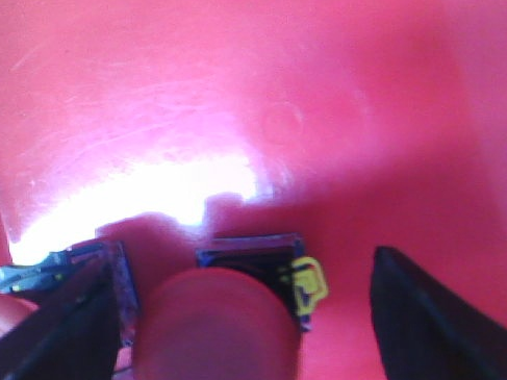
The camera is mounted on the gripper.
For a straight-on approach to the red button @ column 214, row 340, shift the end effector 0.008 m to the left and 0.006 m down.
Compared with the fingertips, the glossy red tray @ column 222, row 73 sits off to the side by 0.010 m to the left.
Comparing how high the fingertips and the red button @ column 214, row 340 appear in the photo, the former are higher.
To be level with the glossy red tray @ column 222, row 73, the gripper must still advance 0.089 m.
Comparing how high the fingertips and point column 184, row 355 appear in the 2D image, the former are higher.
